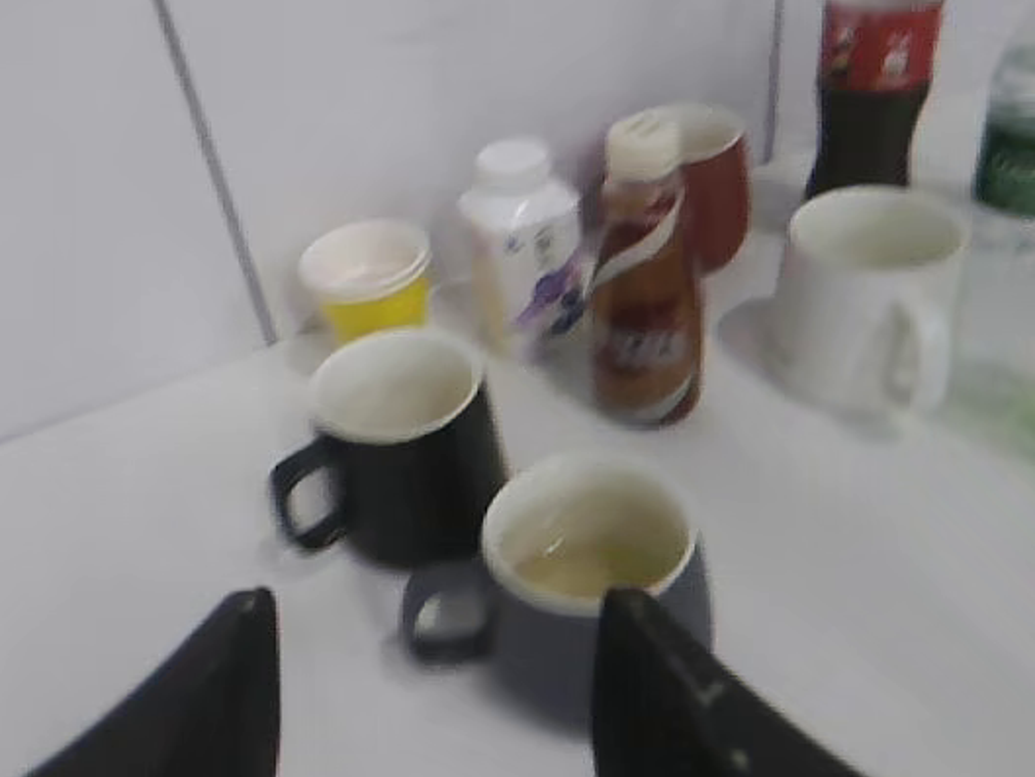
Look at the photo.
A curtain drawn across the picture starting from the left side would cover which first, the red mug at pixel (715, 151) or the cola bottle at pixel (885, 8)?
The red mug.
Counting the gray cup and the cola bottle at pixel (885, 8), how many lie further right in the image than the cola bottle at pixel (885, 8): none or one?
None.
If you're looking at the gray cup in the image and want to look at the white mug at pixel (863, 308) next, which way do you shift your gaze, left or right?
Right.
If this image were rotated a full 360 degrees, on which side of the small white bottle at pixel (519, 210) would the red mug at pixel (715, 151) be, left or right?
Right.
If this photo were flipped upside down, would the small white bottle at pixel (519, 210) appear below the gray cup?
Yes.
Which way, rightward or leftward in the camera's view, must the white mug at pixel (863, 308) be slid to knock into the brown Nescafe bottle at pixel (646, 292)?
Leftward.
